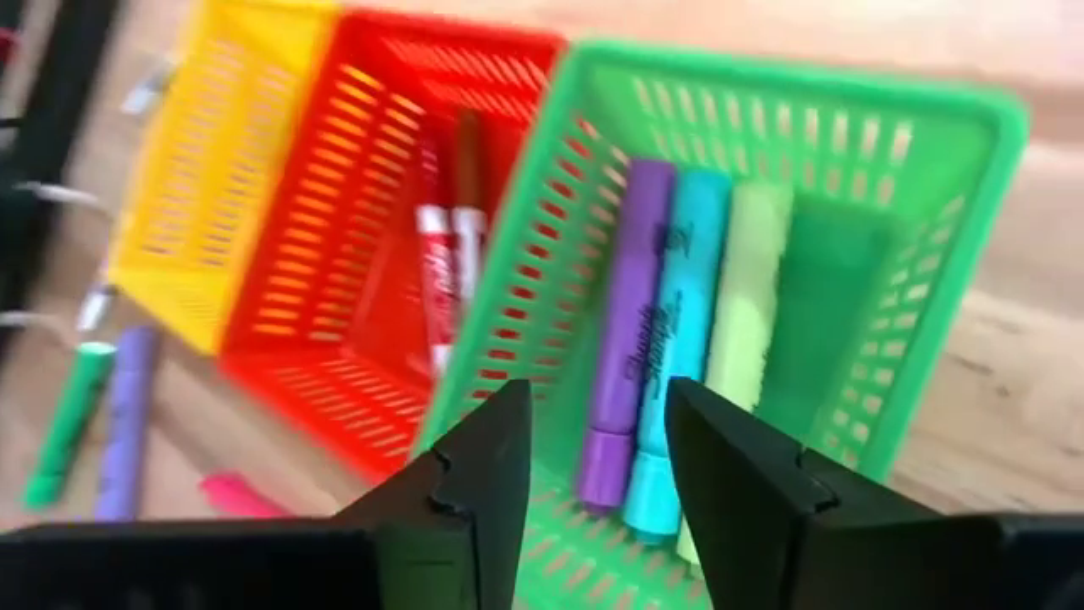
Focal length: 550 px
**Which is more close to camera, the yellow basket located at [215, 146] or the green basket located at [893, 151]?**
It looks like the green basket is nearer.

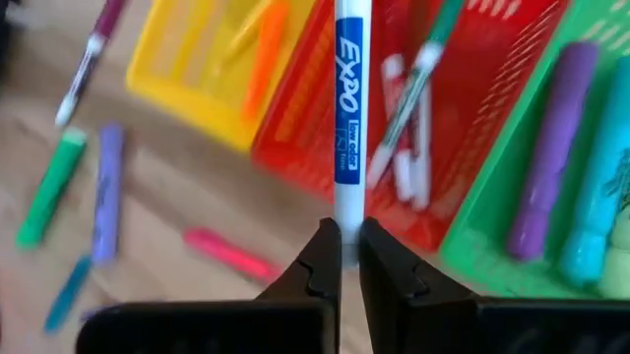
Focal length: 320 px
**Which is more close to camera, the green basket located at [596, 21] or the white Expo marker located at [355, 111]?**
It looks like the white Expo marker is nearer.

